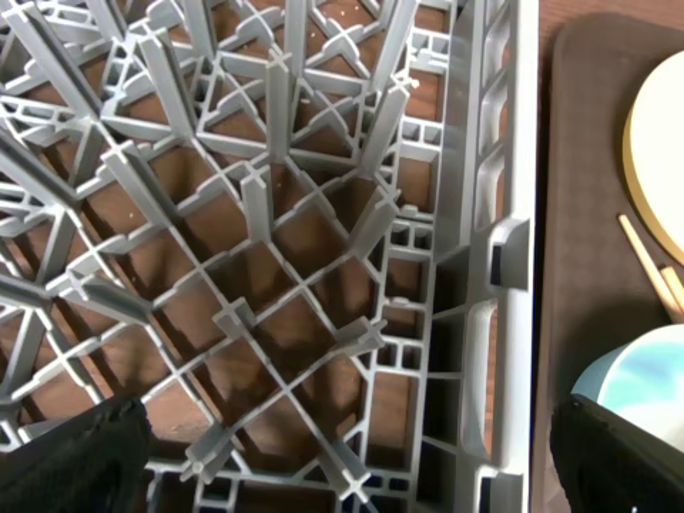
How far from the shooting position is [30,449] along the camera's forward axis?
69mm

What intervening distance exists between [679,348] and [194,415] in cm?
25.7

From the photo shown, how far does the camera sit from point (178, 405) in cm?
23.9

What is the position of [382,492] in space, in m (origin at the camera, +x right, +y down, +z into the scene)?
(0.020, 0.117, 0.228)

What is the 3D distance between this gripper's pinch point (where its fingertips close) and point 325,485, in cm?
15.2

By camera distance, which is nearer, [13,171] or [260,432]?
[13,171]

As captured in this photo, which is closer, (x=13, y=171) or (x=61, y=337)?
(x=13, y=171)

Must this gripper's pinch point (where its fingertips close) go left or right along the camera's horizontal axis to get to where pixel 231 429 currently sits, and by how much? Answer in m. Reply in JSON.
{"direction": "left", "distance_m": 0.054}

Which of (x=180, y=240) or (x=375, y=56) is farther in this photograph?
(x=375, y=56)

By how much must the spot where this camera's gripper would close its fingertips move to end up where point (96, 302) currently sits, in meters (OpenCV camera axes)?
(-0.093, -0.016, 0.080)

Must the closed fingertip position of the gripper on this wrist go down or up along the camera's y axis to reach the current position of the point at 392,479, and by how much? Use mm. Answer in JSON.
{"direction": "down", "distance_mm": 79}

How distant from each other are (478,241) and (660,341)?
0.379 feet

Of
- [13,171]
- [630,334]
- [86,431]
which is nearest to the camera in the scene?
[86,431]

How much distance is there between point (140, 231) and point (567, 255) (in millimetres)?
253

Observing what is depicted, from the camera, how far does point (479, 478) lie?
0.571ft

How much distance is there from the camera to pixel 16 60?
10.40 inches

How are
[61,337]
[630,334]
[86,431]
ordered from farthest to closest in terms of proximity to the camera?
[630,334] → [61,337] → [86,431]

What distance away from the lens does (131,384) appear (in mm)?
239

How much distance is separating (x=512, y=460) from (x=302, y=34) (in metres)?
0.212

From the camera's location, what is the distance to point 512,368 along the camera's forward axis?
16.6cm

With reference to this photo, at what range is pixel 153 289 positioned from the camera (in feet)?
0.825

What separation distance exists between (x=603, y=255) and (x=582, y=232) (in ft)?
0.064

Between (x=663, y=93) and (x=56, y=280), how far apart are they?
1.298 feet

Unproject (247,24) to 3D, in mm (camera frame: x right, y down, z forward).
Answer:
(-57, -140, 279)

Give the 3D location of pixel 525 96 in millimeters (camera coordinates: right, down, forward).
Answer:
(78, -69, 197)

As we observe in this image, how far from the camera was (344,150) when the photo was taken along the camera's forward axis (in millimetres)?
278

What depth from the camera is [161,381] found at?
0.240 meters
